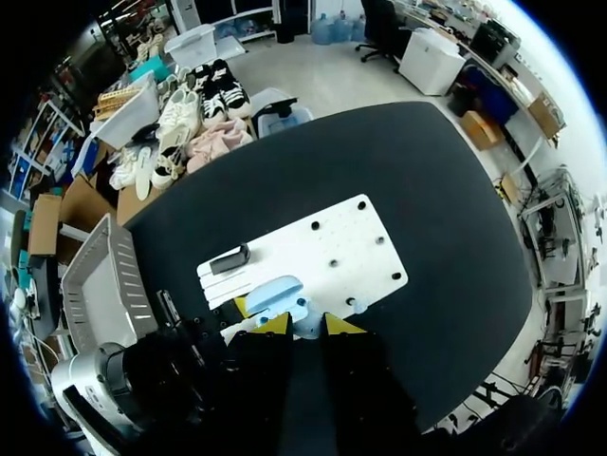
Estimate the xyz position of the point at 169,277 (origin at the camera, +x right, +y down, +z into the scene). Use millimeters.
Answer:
(-245, 70, 289)

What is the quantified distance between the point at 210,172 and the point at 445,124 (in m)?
0.58

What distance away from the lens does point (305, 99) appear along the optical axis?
1372 mm

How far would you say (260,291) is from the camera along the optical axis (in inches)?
5.51

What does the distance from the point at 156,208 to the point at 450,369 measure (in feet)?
2.18

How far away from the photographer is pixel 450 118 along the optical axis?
1.36 m

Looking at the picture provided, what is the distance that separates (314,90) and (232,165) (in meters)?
1.58

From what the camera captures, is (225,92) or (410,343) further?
(225,92)

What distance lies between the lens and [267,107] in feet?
3.63

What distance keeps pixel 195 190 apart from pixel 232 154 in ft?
0.32

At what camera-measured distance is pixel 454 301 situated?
0.922ft

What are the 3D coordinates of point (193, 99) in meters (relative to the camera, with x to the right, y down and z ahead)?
(-0.501, -0.608, 0.610)

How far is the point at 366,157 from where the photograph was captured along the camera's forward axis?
33.8cm

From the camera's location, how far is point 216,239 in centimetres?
30.4

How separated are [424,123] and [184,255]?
1.941 feet

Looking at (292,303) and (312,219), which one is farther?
(312,219)

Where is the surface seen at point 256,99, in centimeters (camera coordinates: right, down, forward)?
(-41.0, -111.7, 128.8)

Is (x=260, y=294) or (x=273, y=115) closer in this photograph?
(x=260, y=294)

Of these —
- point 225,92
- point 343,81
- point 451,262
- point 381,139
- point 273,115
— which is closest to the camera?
point 451,262

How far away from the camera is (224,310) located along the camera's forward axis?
14.9cm

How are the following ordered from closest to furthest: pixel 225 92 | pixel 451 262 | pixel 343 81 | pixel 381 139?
1. pixel 451 262
2. pixel 381 139
3. pixel 225 92
4. pixel 343 81

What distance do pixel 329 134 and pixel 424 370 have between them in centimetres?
47.7

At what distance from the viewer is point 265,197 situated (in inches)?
12.58
